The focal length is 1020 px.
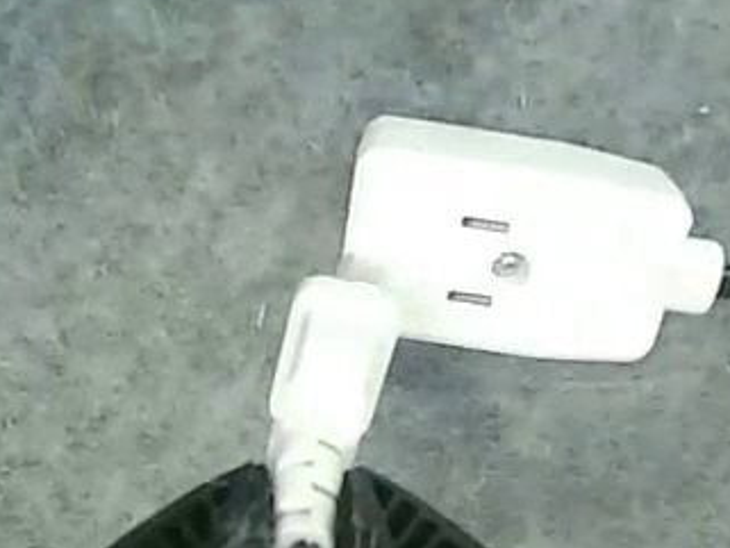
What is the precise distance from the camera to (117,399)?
0.615 ft

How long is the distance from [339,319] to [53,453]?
84 mm

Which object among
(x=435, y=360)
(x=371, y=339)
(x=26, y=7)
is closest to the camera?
(x=371, y=339)

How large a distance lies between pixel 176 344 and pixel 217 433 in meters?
0.019

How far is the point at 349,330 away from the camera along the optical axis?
0.449ft

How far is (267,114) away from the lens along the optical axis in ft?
0.536

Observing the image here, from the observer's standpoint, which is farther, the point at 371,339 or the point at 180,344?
the point at 180,344

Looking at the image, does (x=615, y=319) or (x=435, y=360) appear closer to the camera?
(x=615, y=319)

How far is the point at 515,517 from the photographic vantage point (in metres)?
0.192

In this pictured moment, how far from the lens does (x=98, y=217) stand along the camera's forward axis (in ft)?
0.566

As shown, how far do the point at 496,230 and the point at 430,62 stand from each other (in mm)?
29

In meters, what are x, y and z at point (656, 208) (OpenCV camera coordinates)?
(0.042, -0.009, 0.149)

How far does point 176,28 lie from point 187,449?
0.077 meters

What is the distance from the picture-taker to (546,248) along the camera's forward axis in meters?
0.149

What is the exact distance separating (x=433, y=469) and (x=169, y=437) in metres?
0.050

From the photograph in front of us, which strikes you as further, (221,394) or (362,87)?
(221,394)

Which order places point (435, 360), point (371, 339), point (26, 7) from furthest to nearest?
point (435, 360) > point (26, 7) > point (371, 339)

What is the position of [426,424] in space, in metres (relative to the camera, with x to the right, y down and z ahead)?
(0.011, 0.027, 0.185)

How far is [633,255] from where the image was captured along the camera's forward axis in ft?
0.493

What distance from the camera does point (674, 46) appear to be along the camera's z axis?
0.154 meters

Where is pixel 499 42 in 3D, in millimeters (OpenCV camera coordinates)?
(20, -35, 156)

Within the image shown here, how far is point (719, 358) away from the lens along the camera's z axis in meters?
0.175
